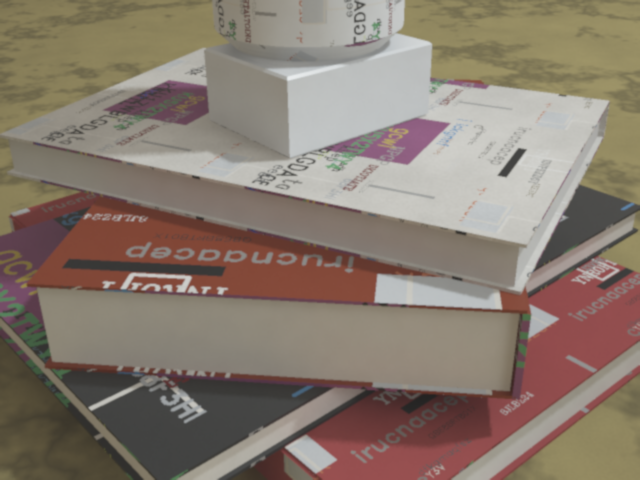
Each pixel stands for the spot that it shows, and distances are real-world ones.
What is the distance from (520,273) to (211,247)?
84 mm

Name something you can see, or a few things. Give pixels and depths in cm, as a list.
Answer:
- book [343, 195]: 21.9 cm

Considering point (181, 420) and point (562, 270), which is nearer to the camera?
point (181, 420)

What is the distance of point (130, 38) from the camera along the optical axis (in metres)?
0.65

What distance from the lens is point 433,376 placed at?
20.9 cm

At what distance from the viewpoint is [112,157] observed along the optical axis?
24.5 cm

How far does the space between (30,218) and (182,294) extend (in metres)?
0.15

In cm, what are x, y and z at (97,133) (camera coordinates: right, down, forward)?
(-7.4, -3.5, 26.3)

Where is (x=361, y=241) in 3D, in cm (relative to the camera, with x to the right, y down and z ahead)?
(1.1, 0.0, 21.7)

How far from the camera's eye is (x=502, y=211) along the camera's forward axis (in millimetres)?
209

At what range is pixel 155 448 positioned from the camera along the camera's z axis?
192mm

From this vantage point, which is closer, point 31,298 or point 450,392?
point 450,392

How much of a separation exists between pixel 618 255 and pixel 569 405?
112mm

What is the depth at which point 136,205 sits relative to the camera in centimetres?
24.8

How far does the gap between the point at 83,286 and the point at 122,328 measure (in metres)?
0.02

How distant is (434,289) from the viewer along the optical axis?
0.20 metres

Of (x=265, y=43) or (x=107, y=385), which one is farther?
(x=265, y=43)

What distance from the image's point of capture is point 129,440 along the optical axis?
0.20 meters
